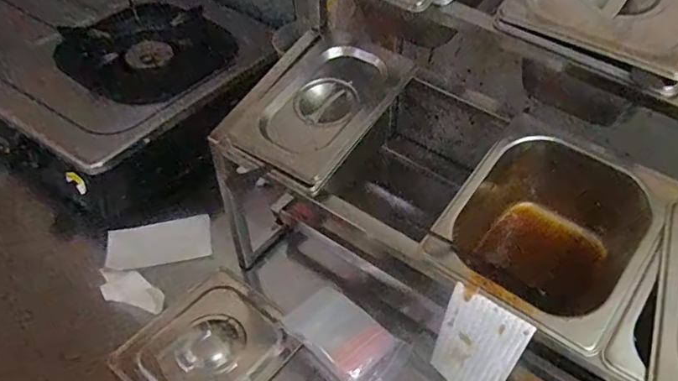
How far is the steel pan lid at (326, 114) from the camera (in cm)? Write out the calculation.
Edge pixels: (212, 140), (415, 68)
Physical size ≈ 21.2 cm
Size in the image = √((415 − 212)² + (140 − 68)²) = 215 px
Focal length ≈ 520 px
Depth = focal length × physical size ÷ size in the image = 520 × 21.2 ÷ 215 = 51.3 cm
